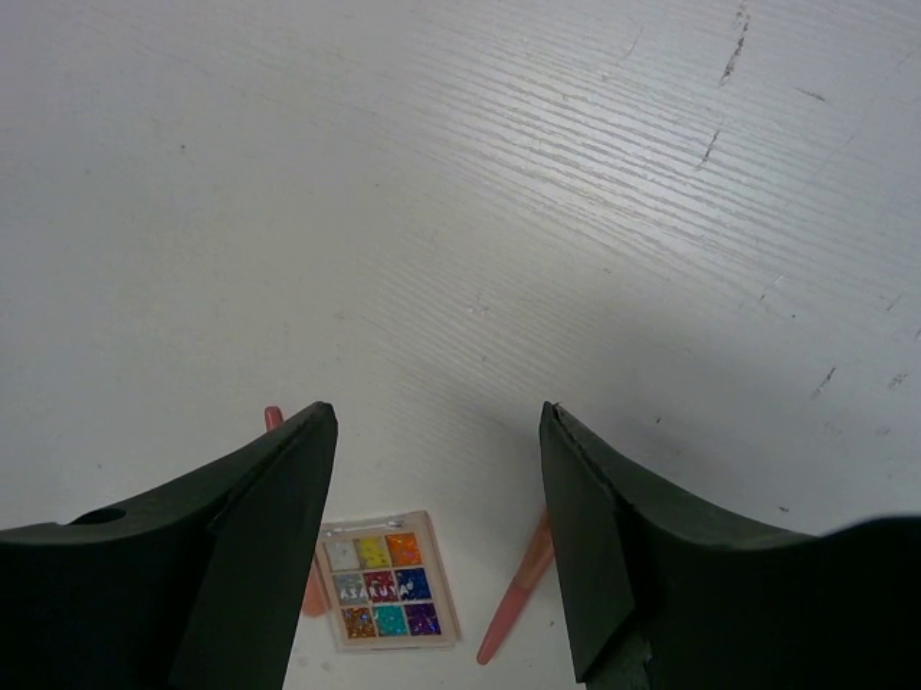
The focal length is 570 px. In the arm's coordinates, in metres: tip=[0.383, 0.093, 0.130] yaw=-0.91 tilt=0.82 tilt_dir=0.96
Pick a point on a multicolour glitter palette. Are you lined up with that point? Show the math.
Multicolour glitter palette: at (382, 571)
Where the gripper would land, going straight down: (525, 363)
Gap right in the picture ≈ -0.074 m
Gap up in the picture ≈ -0.113 m
Picture right, in the arm's axes = (cos(yaw), sin(yaw)) = (cos(-0.91), sin(-0.91)) = (0.614, -0.790)
Picture up, in the arm's axes = (-sin(yaw), cos(yaw)) = (0.790, 0.614)
Move = gap right · picture right + gap up · picture up = -0.074 · (0.614, -0.790) + (-0.113) · (0.790, 0.614) = (-0.135, -0.011) m
New position = tip + move = (0.383, 0.093) + (-0.135, -0.011) = (0.248, 0.082) m
Length of the move = √((-0.135)² + (-0.011)²) = 0.135 m
Lined up (within 0.02 m)? 0.135 ≥ 0.02, so no
